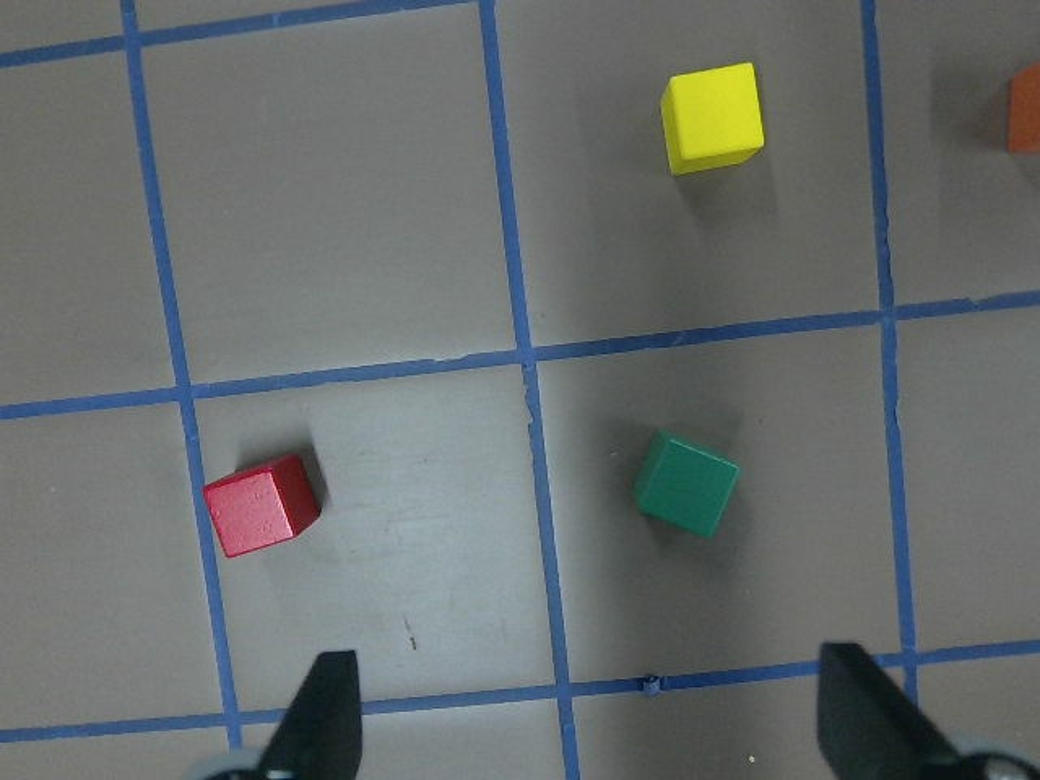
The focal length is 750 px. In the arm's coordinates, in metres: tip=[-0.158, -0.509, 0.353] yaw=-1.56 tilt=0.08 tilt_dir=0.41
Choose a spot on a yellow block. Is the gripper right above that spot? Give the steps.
Yellow block: pixel (709, 106)
Spot straight below the gripper: (563, 453)
Error right in the picture ≈ 0.090 m
Error up in the picture ≈ 0.211 m
Picture right, in the arm's axes = (cos(yaw), sin(yaw)) = (cos(-1.56), sin(-1.56)) = (0.011, -1.000)
Picture up, in the arm's axes = (-sin(yaw), cos(yaw)) = (1.000, 0.011)
Move = error right × picture right + error up × picture up = 0.090 × (0.011, -1.000) + 0.211 × (1.000, 0.011) = (0.212, -0.088) m
New position = tip + move = (-0.158, -0.509) + (0.212, -0.088) = (0.054, -0.597) m
Distance to move = √(0.212² + (-0.088)²) = 0.230 m
Lined up (within 0.02 m)? 0.230 ≥ 0.02, so no
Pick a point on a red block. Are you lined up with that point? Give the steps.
Red block: pixel (262, 507)
Spot straight below the gripper: (563, 453)
Error right in the picture ≈ -0.191 m
Error up in the picture ≈ -0.025 m
Picture right, in the arm's axes = (cos(yaw), sin(yaw)) = (cos(-1.56), sin(-1.56)) = (0.011, -1.000)
Picture up, in the arm's axes = (-sin(yaw), cos(yaw)) = (1.000, 0.011)
Move = error right × picture right + error up × picture up = -0.191 × (0.011, -1.000) + (-0.025) × (1.000, 0.011) = (-0.027, 0.191) m
New position = tip + move = (-0.158, -0.509) + (-0.027, 0.191) = (-0.185, -0.318) m
Distance to move = √((-0.027)² + 0.191²) = 0.193 m
Lined up (within 0.02 m)? 0.193 ≥ 0.02, so no
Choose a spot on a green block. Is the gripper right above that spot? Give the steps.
Green block: pixel (684, 486)
Spot straight below the gripper: (563, 453)
Error right in the picture ≈ 0.074 m
Error up in the picture ≈ -0.016 m
Picture right, in the arm's axes = (cos(yaw), sin(yaw)) = (cos(-1.56), sin(-1.56)) = (0.011, -1.000)
Picture up, in the arm's axes = (-sin(yaw), cos(yaw)) = (1.000, 0.011)
Move = error right × picture right + error up × picture up = 0.074 × (0.011, -1.000) + (-0.016) × (1.000, 0.011) = (-0.015, -0.074) m
New position = tip + move = (-0.158, -0.509) + (-0.015, -0.074) = (-0.173, -0.583) m
Distance to move = √((-0.015)² + (-0.074)²) = 0.076 m
Lined up (within 0.02 m)? 0.076 ≥ 0.02, so no
